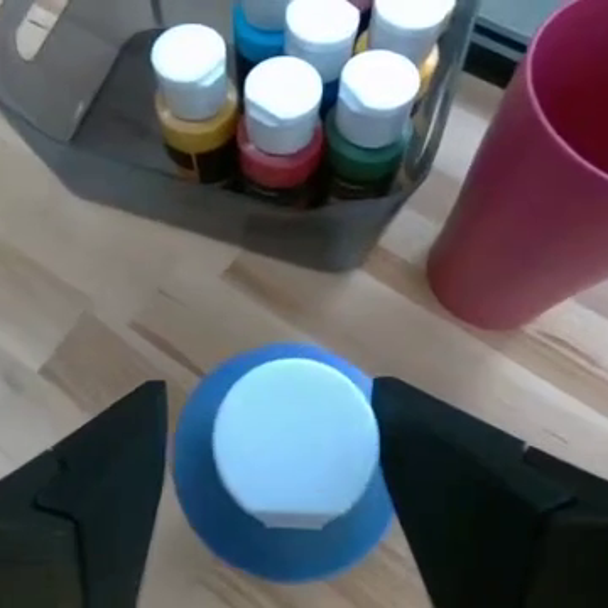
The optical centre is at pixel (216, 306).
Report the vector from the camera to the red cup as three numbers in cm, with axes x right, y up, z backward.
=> (10.1, 2.3, -16.1)
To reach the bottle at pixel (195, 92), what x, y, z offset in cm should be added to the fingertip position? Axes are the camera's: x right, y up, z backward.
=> (-2.2, 9.5, -8.7)
